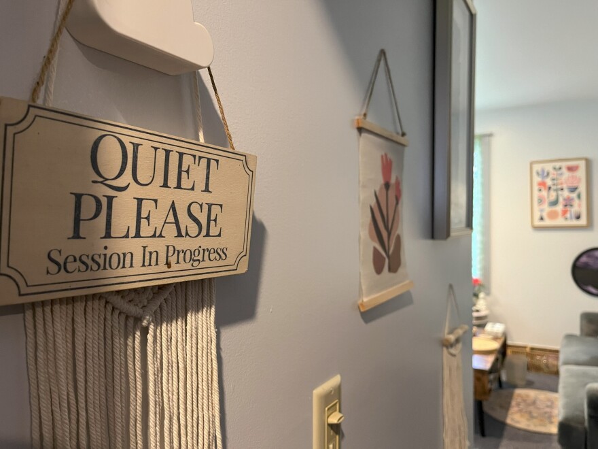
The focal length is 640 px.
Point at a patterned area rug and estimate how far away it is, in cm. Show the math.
Position in the image: (525, 409)
Edges: (484, 402), (557, 414)
Size in the image = sqrt((557 - 484)^2 + (414 - 402)^2) = 74 px
Physical size ≈ 51.1 cm
Depth = focal length * physical size / size in the image = 640 * 51.1 / 74 = 441.9 cm
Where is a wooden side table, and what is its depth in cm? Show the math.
Position in the image: (486, 374)
Edges: (480, 434), (495, 337)
Size in the image = sqrt((495 - 480)^2 + (434 - 337)^2) = 98 px
Physical size ≈ 62.4 cm
Depth = focal length * physical size / size in the image = 640 * 62.4 / 98 = 407.5 cm
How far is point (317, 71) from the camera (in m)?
1.325
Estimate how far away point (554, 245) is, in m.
5.465
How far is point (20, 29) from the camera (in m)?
0.878
